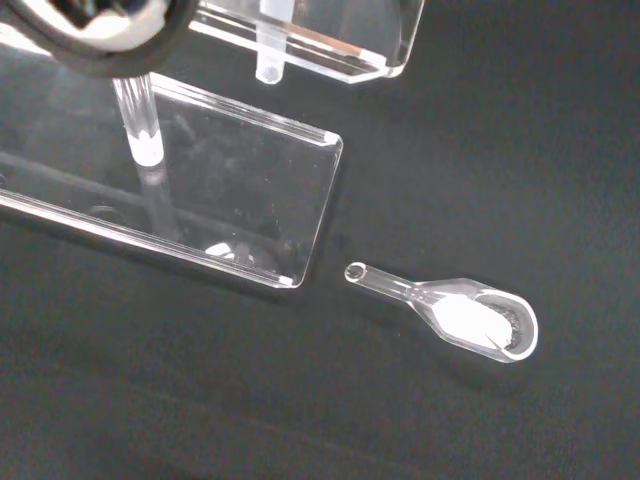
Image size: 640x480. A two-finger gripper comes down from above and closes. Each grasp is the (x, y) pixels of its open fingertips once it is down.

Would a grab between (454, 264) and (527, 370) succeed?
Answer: Yes

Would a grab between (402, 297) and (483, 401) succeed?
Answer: No

